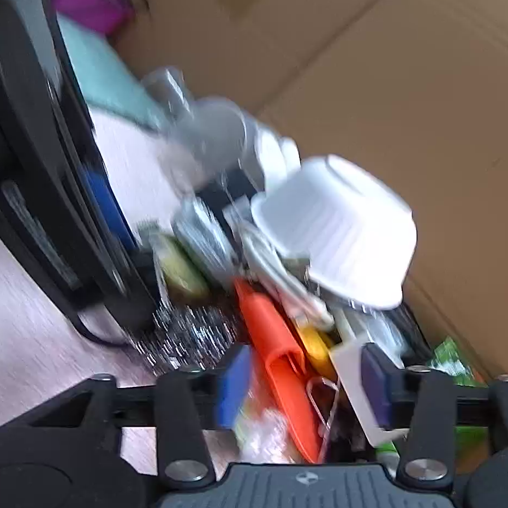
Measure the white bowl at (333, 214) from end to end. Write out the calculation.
Physical span ~ 8.5 cm
Edge pixels: (285, 180), (403, 277)
Span in pixels = sqrt((403 - 285)**2 + (277 - 180)**2) = 153 px
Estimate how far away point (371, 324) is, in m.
0.207
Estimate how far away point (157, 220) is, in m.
0.289
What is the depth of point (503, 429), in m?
0.068
